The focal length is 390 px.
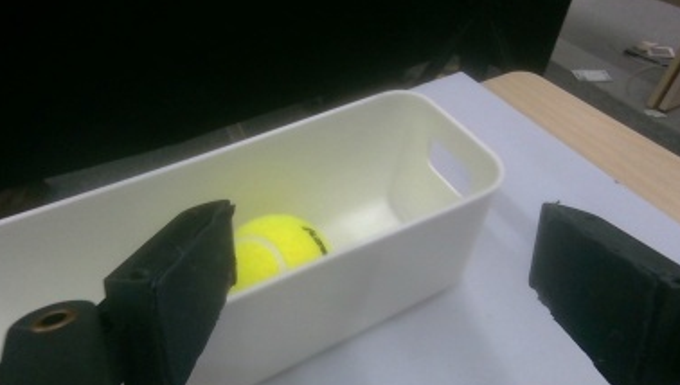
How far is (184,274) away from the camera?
0.071m

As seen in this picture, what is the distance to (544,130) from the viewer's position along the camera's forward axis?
0.366 metres

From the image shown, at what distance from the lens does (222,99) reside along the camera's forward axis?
1.188 meters

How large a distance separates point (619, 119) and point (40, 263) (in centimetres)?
172.1

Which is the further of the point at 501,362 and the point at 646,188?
the point at 646,188

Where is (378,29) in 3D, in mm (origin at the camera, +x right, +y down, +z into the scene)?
(123, -515, 1233)

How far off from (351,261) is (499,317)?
0.126 metres

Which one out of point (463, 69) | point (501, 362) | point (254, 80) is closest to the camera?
point (501, 362)

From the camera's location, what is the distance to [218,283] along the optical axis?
86mm

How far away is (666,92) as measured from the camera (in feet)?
4.527

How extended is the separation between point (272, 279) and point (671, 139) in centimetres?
167.2

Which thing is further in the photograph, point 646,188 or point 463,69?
point 463,69

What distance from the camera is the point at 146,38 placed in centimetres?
97.0

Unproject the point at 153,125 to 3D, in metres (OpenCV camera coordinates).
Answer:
(-0.544, -0.197, 1.150)

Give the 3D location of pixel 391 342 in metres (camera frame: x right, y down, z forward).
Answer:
(0.031, 0.090, 0.234)

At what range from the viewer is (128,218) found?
0.704 ft

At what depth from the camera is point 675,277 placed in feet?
0.207

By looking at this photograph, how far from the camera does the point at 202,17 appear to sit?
0.988m

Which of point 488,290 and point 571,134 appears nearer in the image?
point 488,290

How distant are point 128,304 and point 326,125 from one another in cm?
18.5

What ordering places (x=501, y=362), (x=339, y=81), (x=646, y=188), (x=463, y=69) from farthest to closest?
(x=463, y=69), (x=339, y=81), (x=646, y=188), (x=501, y=362)

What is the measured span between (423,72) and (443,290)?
133.6 cm

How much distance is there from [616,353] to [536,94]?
1.417 feet
